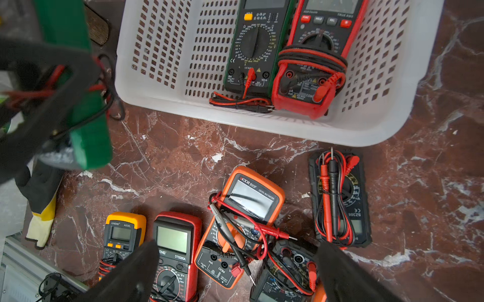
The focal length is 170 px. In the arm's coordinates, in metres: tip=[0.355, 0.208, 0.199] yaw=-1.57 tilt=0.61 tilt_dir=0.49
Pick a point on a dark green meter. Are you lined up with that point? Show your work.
Dark green meter: at (251, 47)
Going straight down, the gripper lands at: (269, 199)
Offset right in the image ~ -0.026 m
Offset up in the image ~ 0.208 m
Image right, in the arm's axes = (cos(yaw), sin(yaw)) = (cos(-1.57), sin(-1.57)) = (0.001, -1.000)
Image up, in the arm's axes = (-sin(yaw), cos(yaw)) = (1.000, 0.001)
Move = offset right * image right + offset up * image up = -0.026 * (0.001, -1.000) + 0.208 * (1.000, 0.001) = (0.208, 0.026) m
New position = tip + move = (0.355, 0.208) + (0.208, 0.026) = (0.563, 0.234) m
Distance to move = sqrt(0.208**2 + 0.026**2) = 0.210 m
Lined up (within 0.02 m)? 0.210 >= 0.02, so no
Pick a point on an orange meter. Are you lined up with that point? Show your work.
Orange meter: at (251, 198)
Going straight down, the gripper lands at: (269, 199)
Offset right in the image ~ -0.025 m
Offset up in the image ~ -0.001 m
Image right, in the arm's axes = (cos(yaw), sin(yaw)) = (cos(-1.57), sin(-1.57)) = (0.001, -1.000)
Image up, in the arm's axes = (-sin(yaw), cos(yaw)) = (1.000, 0.001)
Move = offset right * image right + offset up * image up = -0.025 * (0.001, -1.000) + (-0.001) * (1.000, 0.001) = (-0.001, 0.025) m
New position = tip + move = (0.355, 0.208) + (-0.001, 0.025) = (0.354, 0.233) m
Distance to move = sqrt((-0.001)**2 + 0.025**2) = 0.025 m
Lined up (within 0.02 m)? 0.025 >= 0.02, so no
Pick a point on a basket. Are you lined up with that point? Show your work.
Basket: at (340, 134)
Going straight down, the gripper lands at: (269, 199)
Offset right in the image ~ 0.073 m
Offset up in the image ~ 0.071 m
Image right, in the arm's axes = (cos(yaw), sin(yaw)) = (cos(-1.57), sin(-1.57)) = (0.001, -1.000)
Image up, in the arm's axes = (-sin(yaw), cos(yaw)) = (1.000, 0.001)
Move = offset right * image right + offset up * image up = 0.073 * (0.001, -1.000) + 0.071 * (1.000, 0.001) = (0.071, -0.073) m
New position = tip + move = (0.355, 0.208) + (0.071, -0.073) = (0.426, 0.135) m
Distance to move = sqrt(0.071**2 + (-0.073)**2) = 0.102 m
Lined up (within 0.02 m)? 0.102 >= 0.02, so no
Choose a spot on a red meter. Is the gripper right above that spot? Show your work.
Red meter: at (314, 65)
Going straight down, the gripper lands at: (269, 199)
Offset right in the image ~ 0.055 m
Offset up in the image ~ 0.150 m
Image right, in the arm's axes = (cos(yaw), sin(yaw)) = (cos(-1.57), sin(-1.57)) = (0.001, -1.000)
Image up, in the arm's axes = (-sin(yaw), cos(yaw)) = (1.000, 0.001)
Move = offset right * image right + offset up * image up = 0.055 * (0.001, -1.000) + 0.150 * (1.000, 0.001) = (0.150, -0.055) m
New position = tip + move = (0.355, 0.208) + (0.150, -0.055) = (0.505, 0.153) m
Distance to move = sqrt(0.150**2 + (-0.055)**2) = 0.160 m
Lined up (within 0.02 m)? 0.160 >= 0.02, so no
